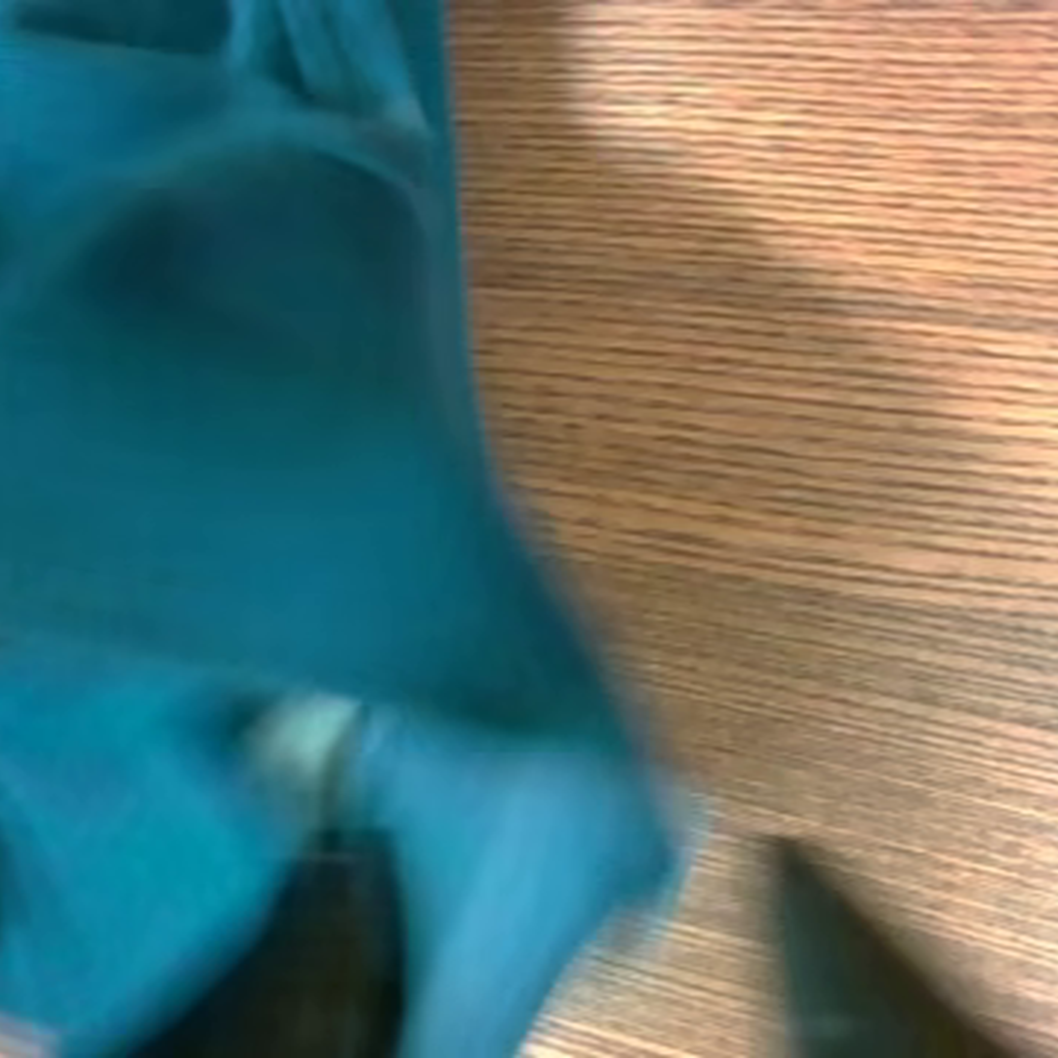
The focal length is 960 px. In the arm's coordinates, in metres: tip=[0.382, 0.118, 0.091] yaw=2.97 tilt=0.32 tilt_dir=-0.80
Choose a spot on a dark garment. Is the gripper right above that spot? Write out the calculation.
Dark garment: at (77, 489)
Going straight down, the gripper lands at: (720, 583)
Offset right in the image: about -0.126 m
Offset up in the image: about 0.017 m
Image right, in the arm's axes = (cos(yaw), sin(yaw)) = (cos(2.97), sin(2.97)) = (-0.985, 0.171)
Image up, in the arm's axes = (-sin(yaw), cos(yaw)) = (-0.171, -0.985)
Move = offset right * image right + offset up * image up = -0.126 * (-0.985, 0.171) + 0.017 * (-0.171, -0.985) = (0.121, -0.038) m
New position = tip + move = (0.382, 0.118) + (0.121, -0.038) = (0.503, 0.080) m
Length of the move = sqrt(0.121^2 + (-0.038)^2) = 0.127 m
Lined up (within 0.02 m)? 0.127 >= 0.02, so no
